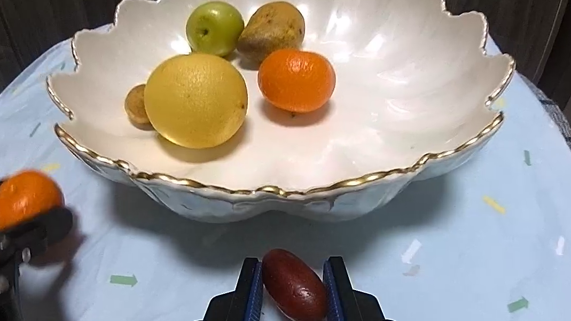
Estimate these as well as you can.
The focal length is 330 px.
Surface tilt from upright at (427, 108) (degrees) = 53
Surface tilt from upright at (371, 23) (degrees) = 42
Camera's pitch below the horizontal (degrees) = 46
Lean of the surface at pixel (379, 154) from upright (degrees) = 75
